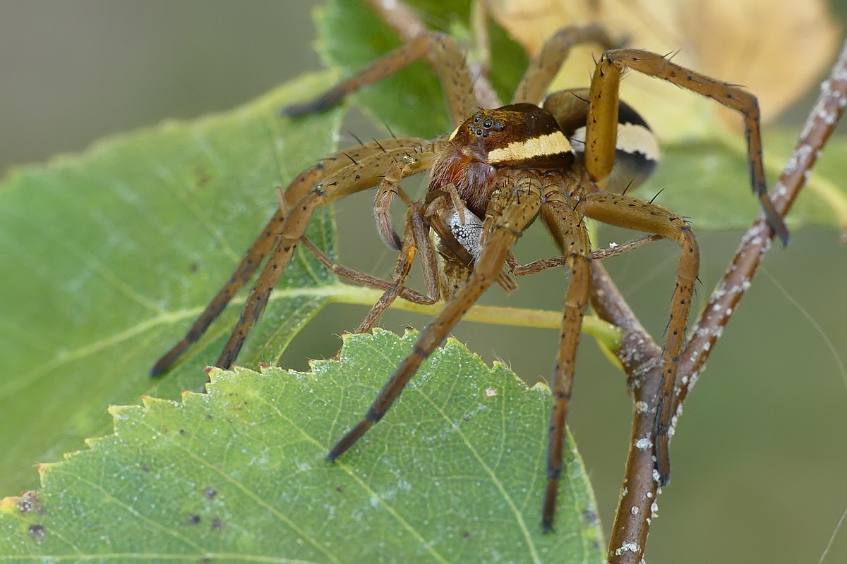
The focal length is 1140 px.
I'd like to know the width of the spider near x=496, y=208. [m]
Approximately 0.039 m.
